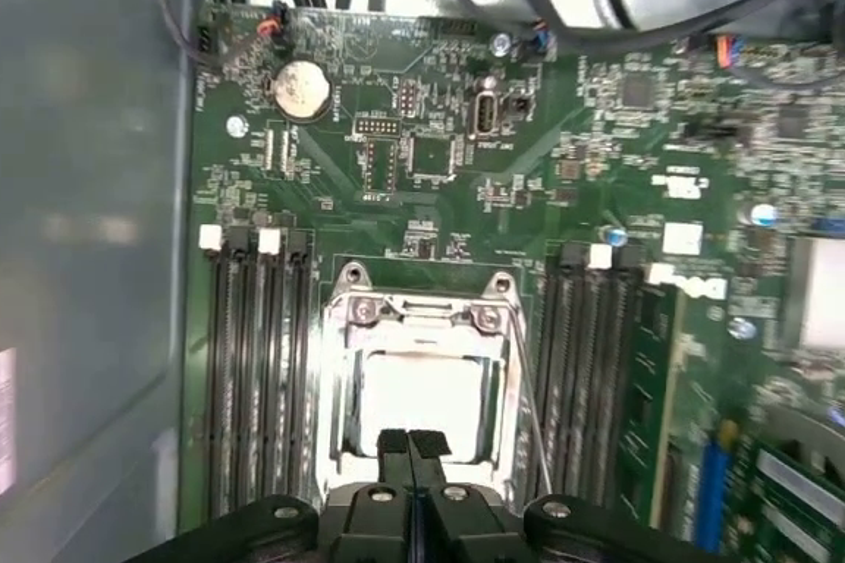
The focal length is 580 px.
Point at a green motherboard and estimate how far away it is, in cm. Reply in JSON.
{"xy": [443, 157], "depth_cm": 21.8}
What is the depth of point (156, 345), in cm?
20.2
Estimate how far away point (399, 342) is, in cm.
21.6
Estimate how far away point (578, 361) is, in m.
0.221
